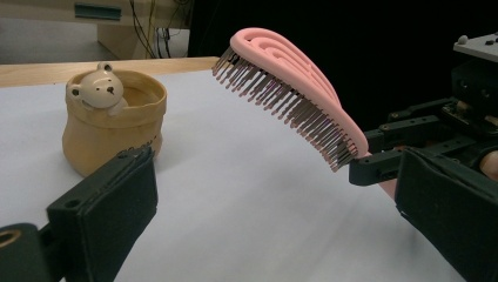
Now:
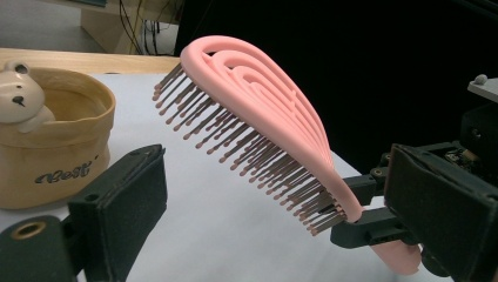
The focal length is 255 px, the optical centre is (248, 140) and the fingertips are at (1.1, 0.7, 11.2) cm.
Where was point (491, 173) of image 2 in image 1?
[479, 116]
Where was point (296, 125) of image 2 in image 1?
[316, 86]
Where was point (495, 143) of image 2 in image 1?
[478, 91]
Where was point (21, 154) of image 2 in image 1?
[108, 134]
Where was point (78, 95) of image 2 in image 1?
[134, 90]
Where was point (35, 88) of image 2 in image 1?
[118, 81]
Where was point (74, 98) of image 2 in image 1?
[131, 92]
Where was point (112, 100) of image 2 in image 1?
[163, 90]
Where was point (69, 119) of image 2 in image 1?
[138, 104]
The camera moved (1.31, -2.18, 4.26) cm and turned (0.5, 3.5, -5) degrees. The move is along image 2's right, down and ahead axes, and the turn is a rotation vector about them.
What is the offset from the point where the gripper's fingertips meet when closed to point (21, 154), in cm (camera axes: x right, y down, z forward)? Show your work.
Same point in image 1: (108, 134)
Lens distortion: small
With the camera's turn undone = (108, 134) rotated by (-0.5, -3.5, 5) degrees = (88, 123)
Disparity in x = 88 − 21 = 67 px
Pixels from centre = 88 − 248 = -160 px
Depth = (focal length × move right − pixels from centre × move ahead) ÷ disparity = (255 × 1.31 − (-160) × 4.26) ÷ 67 = (334.05 − (-681.6)) ÷ 67 = 1015.65 ÷ 67 = 15.2 cm
Right of the camera = (x − centre x) × depth ÷ focal length = (21 − 248) × 15.2 ÷ 255 = -13.5 cm
Down from the camera = (y − centre y) × depth ÷ focal length = (154 − 140) × 15.2 ÷ 255 = 0.8 cm
From the fingertips = (right, down, depth) − fingertips = (-13.5, 0.8, 15.2) − (1.1, 0.7, 11.2) = (-14.6, 0.1, 4.0) cm
Between the fingers? no
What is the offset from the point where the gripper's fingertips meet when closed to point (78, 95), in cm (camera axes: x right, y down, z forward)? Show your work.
Same point in image 1: (134, 90)
Lens distortion: small
With the camera's turn undone = (134, 90) rotated by (-0.5, -3.5, 5) degrees = (120, 80)
Disparity in x = 120 − 78 = 42 px
Pixels from centre = 120 − 248 = -128 px
Depth = (focal length × move right − pixels from centre × move ahead) ÷ disparity = (255 × 1.31 − (-128) × 4.26) ÷ 42 = (334.05 − (-545.28)) ÷ 42 = 879.33 ÷ 42 = 20.9 cm
Right of the camera ≈ -14.1 cm
Down from the camera ≈ -3.7 cm
From the fingertips = (right, down, depth) − fingertips = (-14.1, -3.7, 20.9) − (1.1, 0.7, 11.2) = (-15.2, -4.4, 9.7) cm
Between the fingers? no
